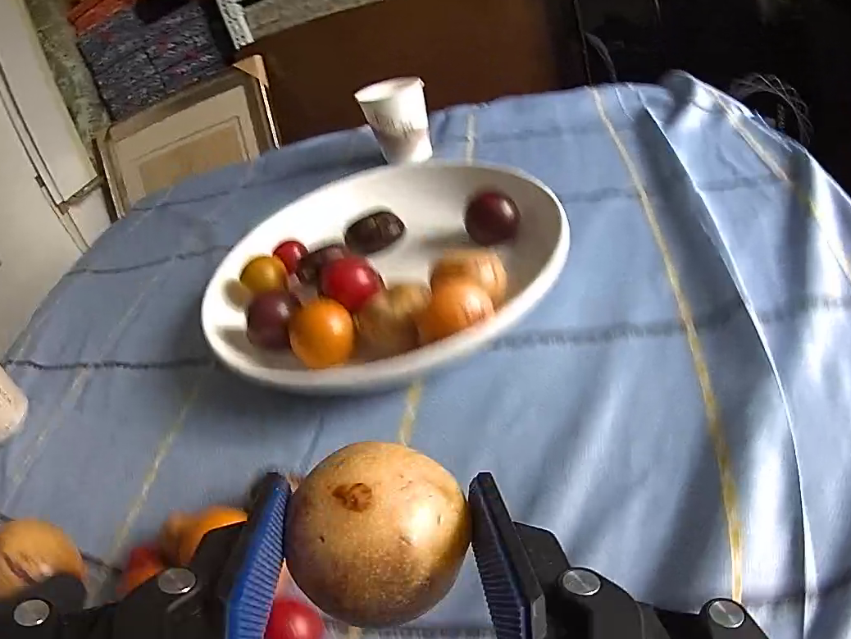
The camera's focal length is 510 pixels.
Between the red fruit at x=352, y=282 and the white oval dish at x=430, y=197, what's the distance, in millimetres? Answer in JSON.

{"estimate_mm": 163}

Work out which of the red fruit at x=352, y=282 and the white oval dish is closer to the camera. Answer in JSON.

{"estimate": "red fruit"}

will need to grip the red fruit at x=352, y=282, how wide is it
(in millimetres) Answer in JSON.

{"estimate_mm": 29}

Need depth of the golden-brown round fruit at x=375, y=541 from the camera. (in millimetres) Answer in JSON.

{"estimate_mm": 101}

